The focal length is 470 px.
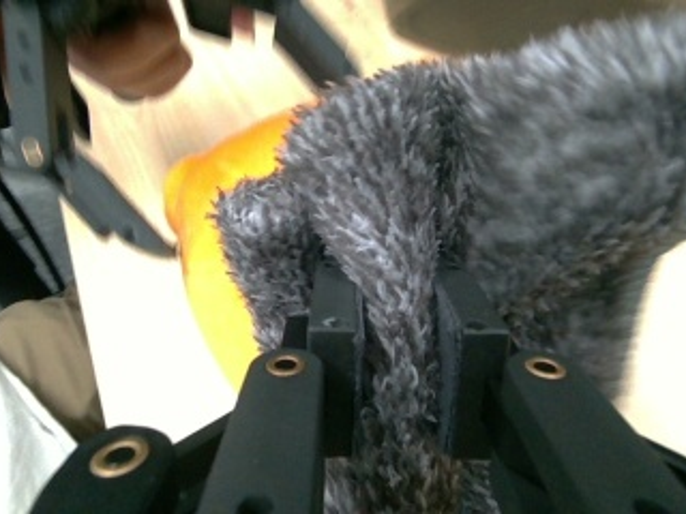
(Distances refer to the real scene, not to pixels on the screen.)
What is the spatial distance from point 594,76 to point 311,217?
52 millimetres

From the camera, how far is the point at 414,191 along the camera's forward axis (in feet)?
0.26

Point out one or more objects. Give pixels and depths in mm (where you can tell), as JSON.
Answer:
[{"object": "grey cloth", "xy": [530, 161], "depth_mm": 81}, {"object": "orange toy", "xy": [209, 234]}]

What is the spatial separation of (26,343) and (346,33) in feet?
1.10

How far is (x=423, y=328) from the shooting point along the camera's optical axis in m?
0.08

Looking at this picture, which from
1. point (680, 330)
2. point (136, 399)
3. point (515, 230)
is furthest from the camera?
point (136, 399)

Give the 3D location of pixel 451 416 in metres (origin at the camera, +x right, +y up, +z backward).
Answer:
(0.018, -0.026, -0.075)

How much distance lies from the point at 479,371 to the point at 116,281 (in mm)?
248

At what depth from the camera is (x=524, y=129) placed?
80mm

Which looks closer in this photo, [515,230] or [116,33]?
[515,230]

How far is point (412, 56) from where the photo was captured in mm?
335

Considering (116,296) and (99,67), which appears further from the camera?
(116,296)

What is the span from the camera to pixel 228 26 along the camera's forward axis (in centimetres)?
16.4

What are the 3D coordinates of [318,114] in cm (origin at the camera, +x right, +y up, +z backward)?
(-0.4, 2.4, -8.0)

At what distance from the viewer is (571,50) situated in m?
0.08

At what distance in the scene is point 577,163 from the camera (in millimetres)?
78

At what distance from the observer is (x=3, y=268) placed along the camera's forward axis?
471 mm

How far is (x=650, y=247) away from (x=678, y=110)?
0.02 m
